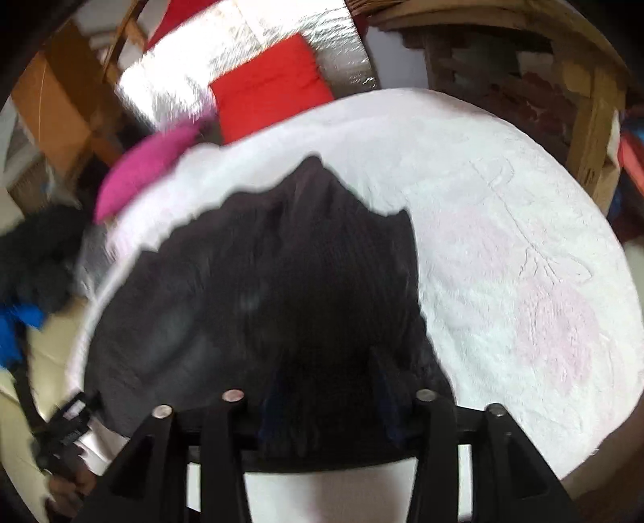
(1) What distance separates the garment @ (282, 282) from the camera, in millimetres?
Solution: 160mm
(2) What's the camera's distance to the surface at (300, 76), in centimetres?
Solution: 58.1cm
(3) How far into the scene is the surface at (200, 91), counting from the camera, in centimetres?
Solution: 68.4cm
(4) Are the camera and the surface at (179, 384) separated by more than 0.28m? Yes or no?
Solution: no
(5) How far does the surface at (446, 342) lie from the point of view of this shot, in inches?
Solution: 6.1in
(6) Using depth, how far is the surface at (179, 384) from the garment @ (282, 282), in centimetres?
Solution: 10.9cm
